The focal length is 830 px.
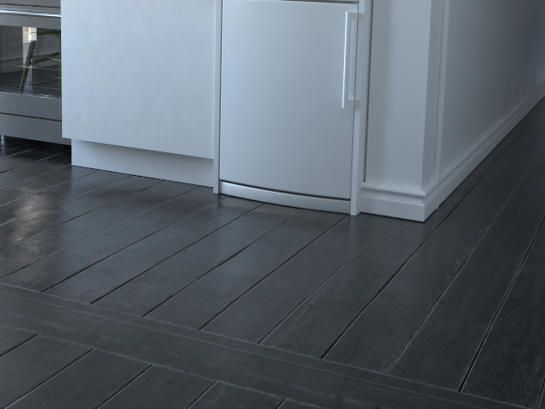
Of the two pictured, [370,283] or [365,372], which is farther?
[370,283]

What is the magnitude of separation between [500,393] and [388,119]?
138cm

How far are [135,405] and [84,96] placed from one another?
204cm

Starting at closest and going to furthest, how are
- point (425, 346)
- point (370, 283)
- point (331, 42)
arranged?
point (425, 346) < point (370, 283) < point (331, 42)

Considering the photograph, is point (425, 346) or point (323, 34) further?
point (323, 34)

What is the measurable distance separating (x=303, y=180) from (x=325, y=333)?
1.09 m

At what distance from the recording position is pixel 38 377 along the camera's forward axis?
2002 millimetres

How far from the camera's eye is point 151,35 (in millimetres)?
3410

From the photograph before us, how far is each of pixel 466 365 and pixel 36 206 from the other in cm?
184

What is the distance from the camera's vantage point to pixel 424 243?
9.62 ft

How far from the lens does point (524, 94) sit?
5325mm

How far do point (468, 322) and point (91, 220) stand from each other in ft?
4.74

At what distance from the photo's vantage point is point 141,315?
7.64 ft

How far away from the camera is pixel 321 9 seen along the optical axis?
3034 millimetres

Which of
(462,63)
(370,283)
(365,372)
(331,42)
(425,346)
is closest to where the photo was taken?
(365,372)

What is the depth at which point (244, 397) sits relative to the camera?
1.93 m

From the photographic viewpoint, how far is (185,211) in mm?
3223

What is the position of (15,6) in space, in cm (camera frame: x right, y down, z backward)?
(-123, -95, -391)

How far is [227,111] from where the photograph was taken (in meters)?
3.33

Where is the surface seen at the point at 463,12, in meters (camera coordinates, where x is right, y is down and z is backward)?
(0.82, -0.81, -3.43)

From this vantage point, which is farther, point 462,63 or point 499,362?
point 462,63

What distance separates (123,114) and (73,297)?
131 centimetres

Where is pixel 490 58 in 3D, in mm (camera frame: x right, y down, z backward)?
(1110, -734, -4114)
